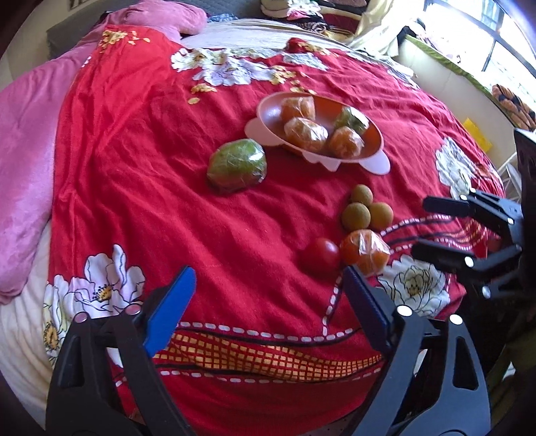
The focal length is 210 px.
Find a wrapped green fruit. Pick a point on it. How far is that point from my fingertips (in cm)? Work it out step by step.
Where the fingertips would meet: at (267, 268), depth ≈ 13.1 cm
Wrapped green fruit: at (237, 166), depth ≈ 16.3 cm
Ahead = object depth − fingertip depth = 16.3 − 13.1 = 3.2 cm
Right of the fingertips ≈ -2.4 cm
Down from the fingertips ≈ -7.4 cm
Total distance = √(ahead² + right² + down²) = √(3.2² + (-2.4)² + (-7.4)²) = 8.4 cm
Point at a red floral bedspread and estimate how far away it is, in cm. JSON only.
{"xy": [133, 167], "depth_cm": 18.0}
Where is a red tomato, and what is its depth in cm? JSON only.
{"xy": [320, 257], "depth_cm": 14.5}
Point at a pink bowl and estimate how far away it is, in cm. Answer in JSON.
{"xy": [268, 117], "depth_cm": 21.9}
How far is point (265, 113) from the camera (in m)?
0.218
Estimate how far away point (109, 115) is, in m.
0.202
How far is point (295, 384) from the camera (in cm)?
10.7
